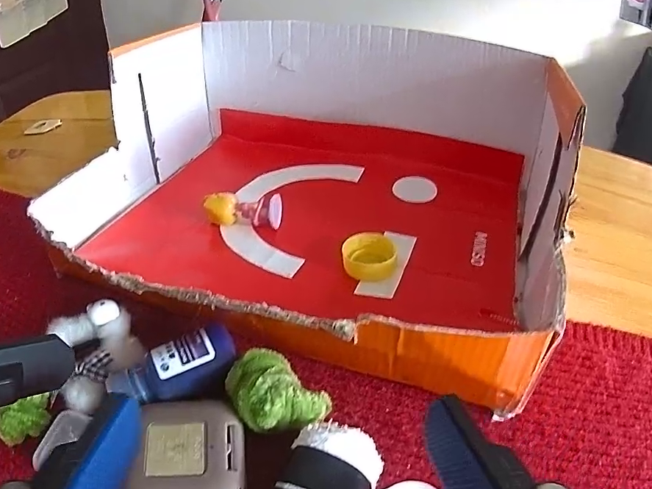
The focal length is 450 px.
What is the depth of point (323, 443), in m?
0.154
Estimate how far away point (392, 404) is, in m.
0.188
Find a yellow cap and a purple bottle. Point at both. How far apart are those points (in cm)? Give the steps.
Yellow cap: at (367, 254), depth ≈ 25.4 cm
Purple bottle: at (175, 370), depth ≈ 17.9 cm
Gap in the image plane ≈ 10.5 cm
Depth gap = 25.4 - 17.9 = 7.5 cm
Total distance = √(gap in the image plane² + depth gap²) = √(10.5² + 7.5²) = 12.9 cm
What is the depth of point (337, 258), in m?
0.258
